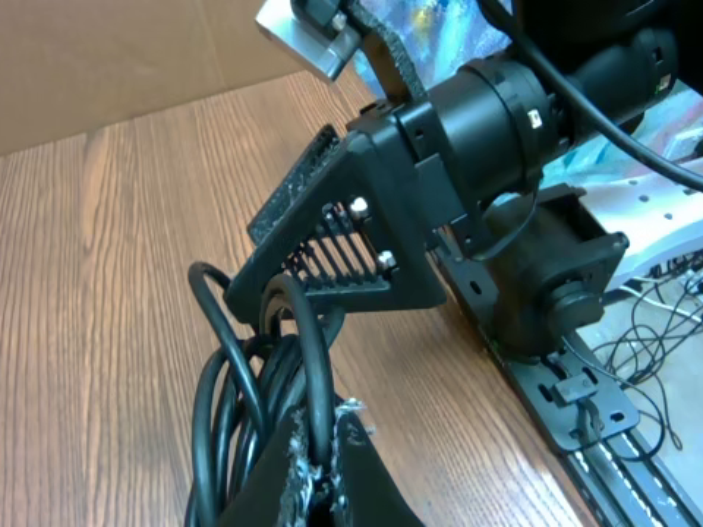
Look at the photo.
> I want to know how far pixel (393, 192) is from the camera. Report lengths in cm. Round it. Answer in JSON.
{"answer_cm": 16}
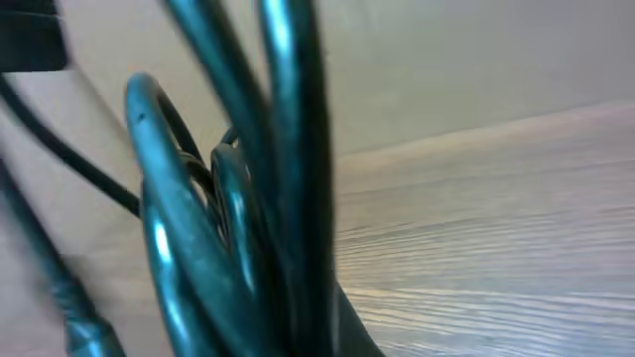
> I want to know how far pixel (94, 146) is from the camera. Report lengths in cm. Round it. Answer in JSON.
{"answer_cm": 96}
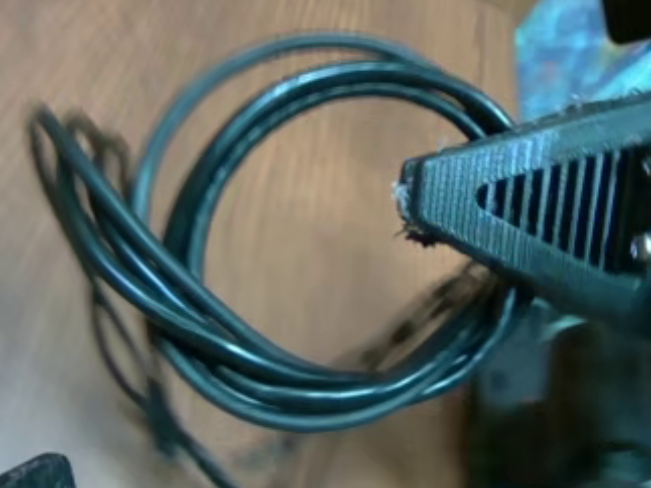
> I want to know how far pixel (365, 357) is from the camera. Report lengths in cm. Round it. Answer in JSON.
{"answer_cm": 46}
